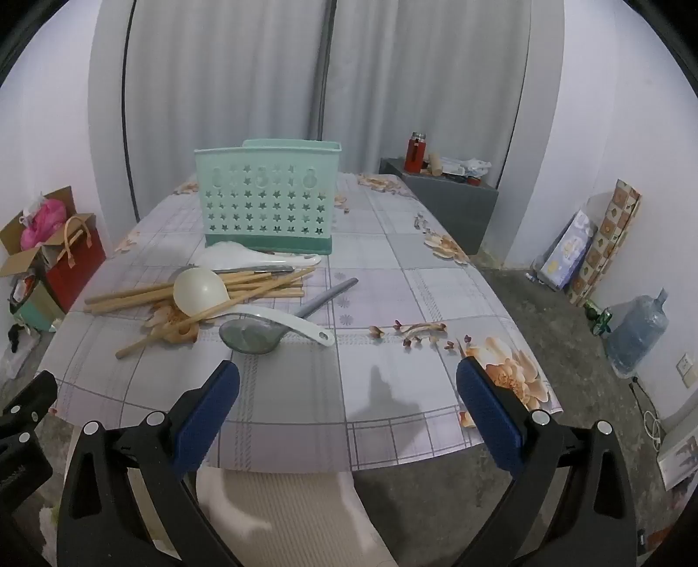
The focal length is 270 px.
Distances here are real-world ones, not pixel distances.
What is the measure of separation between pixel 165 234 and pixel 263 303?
25.1 centimetres

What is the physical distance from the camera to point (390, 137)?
118.9 centimetres

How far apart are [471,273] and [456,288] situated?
56 mm

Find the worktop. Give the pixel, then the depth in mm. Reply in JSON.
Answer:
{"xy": [393, 305], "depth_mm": 297}

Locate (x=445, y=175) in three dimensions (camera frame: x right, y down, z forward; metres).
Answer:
(0.480, -0.546, 1.163)

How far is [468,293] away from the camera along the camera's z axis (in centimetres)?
32.4

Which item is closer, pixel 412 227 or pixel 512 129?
pixel 412 227

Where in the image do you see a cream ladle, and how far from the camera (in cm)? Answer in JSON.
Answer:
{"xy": [202, 290], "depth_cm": 24.8}

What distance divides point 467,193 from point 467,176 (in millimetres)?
139

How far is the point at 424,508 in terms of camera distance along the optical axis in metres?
0.458

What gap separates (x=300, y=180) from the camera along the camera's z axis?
0.297m

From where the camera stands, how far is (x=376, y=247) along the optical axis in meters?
0.393

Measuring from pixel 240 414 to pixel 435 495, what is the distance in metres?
0.591

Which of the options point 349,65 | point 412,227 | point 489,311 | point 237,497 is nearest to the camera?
point 237,497

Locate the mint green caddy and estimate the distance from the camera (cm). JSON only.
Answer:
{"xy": [267, 196], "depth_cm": 30.8}

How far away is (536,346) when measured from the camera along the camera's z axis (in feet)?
3.026

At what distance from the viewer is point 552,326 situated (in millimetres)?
1024

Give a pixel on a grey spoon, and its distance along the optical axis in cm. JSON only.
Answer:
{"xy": [251, 338], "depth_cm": 23.6}

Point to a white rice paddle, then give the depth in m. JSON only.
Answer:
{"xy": [258, 258], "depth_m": 0.324}

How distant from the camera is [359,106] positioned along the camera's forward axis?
3.154 feet

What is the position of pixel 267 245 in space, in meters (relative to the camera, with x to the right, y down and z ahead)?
(-0.108, -0.057, 0.351)

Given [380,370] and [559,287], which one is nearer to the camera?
[380,370]
